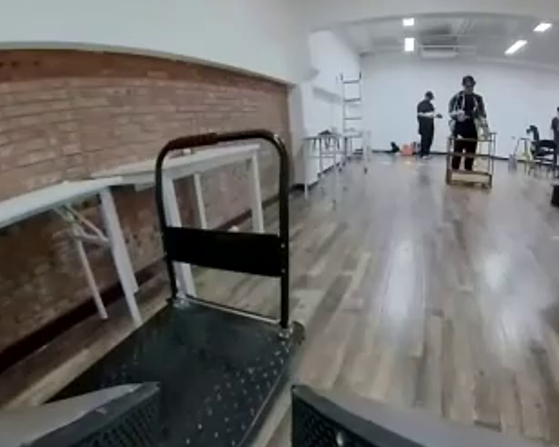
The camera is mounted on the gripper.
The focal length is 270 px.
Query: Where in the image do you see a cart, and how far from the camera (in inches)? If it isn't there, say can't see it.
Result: <180, 364>, 29.5in
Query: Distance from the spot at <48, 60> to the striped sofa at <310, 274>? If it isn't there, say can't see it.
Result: can't see it
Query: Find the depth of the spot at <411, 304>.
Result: From where the picture was taken, the spot at <411, 304> is about 52.0in away.
